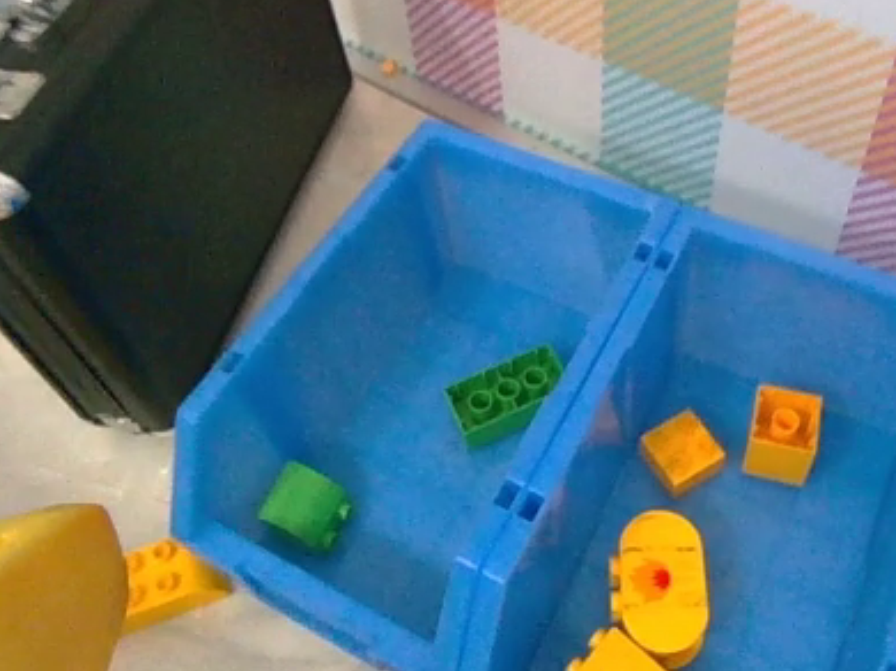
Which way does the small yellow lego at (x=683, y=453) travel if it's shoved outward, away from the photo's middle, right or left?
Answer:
Right.
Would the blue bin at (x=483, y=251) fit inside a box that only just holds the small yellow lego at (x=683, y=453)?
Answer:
No.
